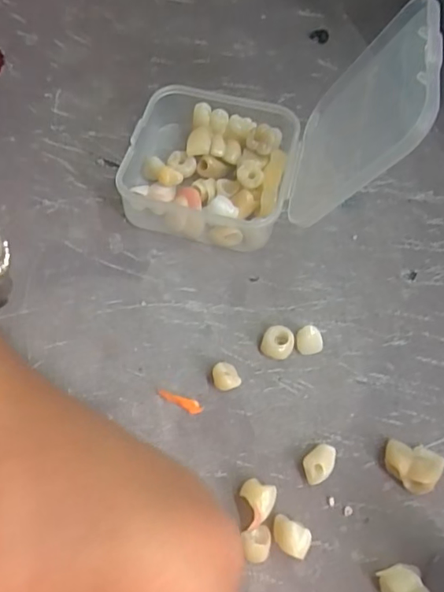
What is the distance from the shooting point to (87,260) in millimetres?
171

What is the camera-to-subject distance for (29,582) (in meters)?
0.076

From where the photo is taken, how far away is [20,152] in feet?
0.627

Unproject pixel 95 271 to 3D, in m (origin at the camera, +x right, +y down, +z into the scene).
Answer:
(-0.042, -0.008, 0.170)

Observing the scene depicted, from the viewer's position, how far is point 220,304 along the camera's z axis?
167 mm

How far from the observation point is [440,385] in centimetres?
16.0

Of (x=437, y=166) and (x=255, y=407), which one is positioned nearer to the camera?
(x=255, y=407)

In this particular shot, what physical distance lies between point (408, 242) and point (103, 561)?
5.72 inches

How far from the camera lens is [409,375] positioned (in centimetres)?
16.1

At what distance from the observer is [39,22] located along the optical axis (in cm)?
22.4

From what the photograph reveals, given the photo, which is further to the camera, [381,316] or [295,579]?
[381,316]

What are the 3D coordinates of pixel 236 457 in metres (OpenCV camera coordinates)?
(0.004, 0.045, 0.146)

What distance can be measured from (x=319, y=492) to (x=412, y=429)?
33 millimetres

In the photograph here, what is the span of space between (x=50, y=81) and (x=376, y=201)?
0.457 feet

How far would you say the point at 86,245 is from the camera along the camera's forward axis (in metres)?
0.174

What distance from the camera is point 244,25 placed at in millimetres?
231

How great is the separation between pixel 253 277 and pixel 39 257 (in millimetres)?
72

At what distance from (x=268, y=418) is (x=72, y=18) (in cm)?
19.4

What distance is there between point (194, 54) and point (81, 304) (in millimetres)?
126

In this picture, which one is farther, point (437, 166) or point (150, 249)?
point (437, 166)

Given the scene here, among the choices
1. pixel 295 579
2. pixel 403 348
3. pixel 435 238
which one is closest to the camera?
pixel 295 579

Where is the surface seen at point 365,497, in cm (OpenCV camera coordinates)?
(3.9, 5.4, 14.4)

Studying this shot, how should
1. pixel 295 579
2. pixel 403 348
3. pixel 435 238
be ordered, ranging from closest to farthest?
pixel 295 579, pixel 403 348, pixel 435 238
